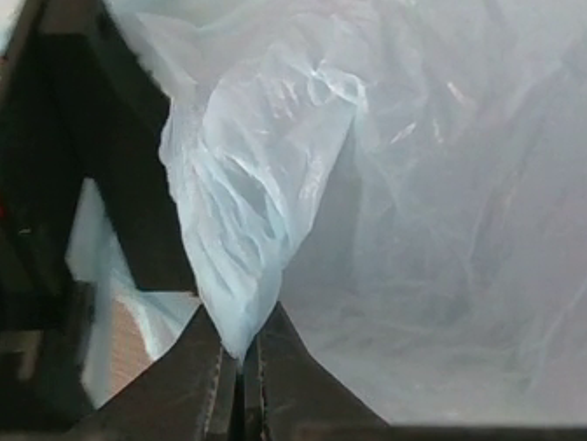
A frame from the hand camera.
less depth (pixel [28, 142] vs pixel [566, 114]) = Pixel [28, 142].
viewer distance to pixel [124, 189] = 20.9cm.
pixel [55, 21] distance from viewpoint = 18.0cm.
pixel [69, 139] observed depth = 19.6cm.
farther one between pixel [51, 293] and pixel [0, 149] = Pixel [51, 293].
